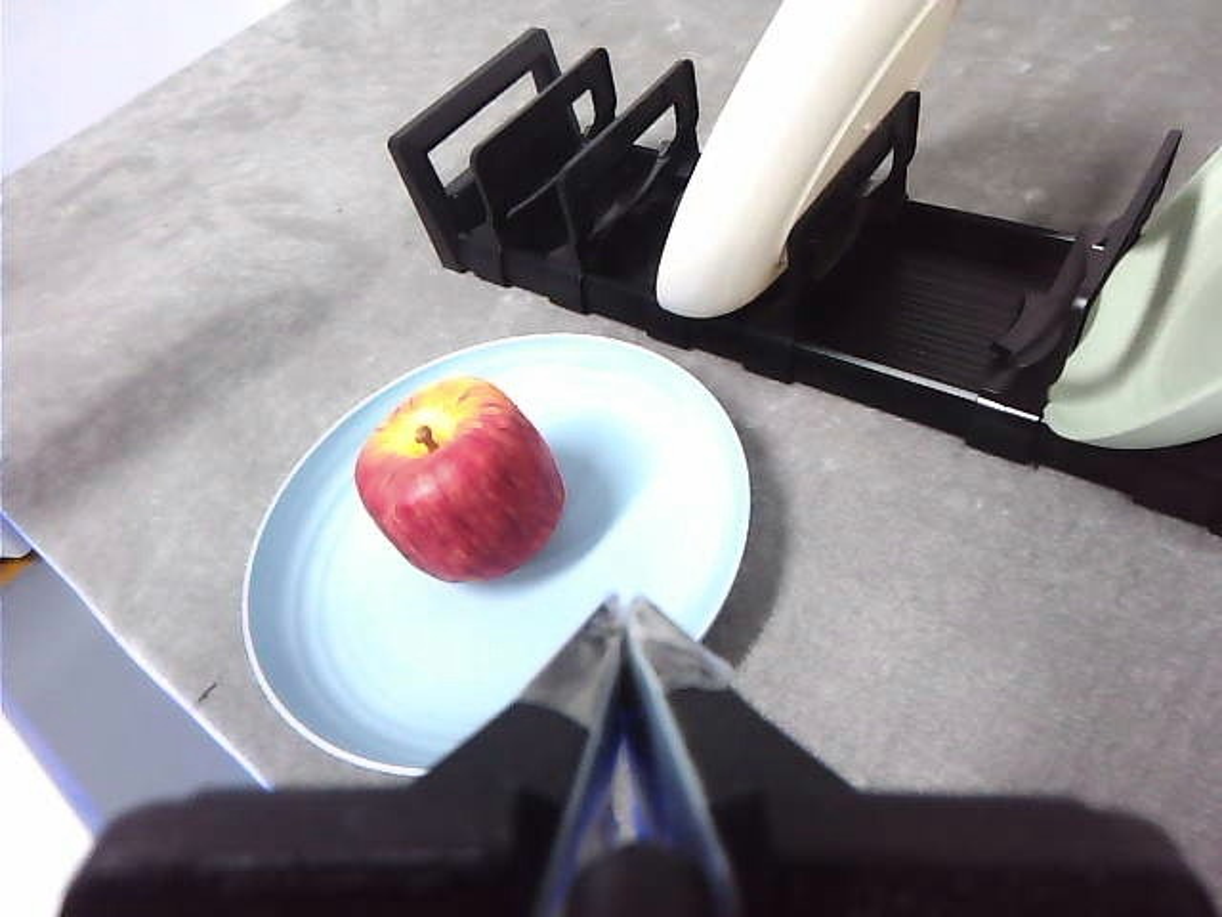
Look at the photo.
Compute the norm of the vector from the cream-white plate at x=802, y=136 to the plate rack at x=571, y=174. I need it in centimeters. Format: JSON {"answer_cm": 14.7}
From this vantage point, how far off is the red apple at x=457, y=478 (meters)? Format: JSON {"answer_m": 0.292}
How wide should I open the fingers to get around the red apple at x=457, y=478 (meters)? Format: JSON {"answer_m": 0.064}
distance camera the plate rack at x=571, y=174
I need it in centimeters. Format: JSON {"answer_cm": 38.6}
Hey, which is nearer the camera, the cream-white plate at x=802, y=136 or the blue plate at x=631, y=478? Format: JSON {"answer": "cream-white plate"}
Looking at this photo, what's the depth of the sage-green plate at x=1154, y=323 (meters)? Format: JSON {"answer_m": 0.337}
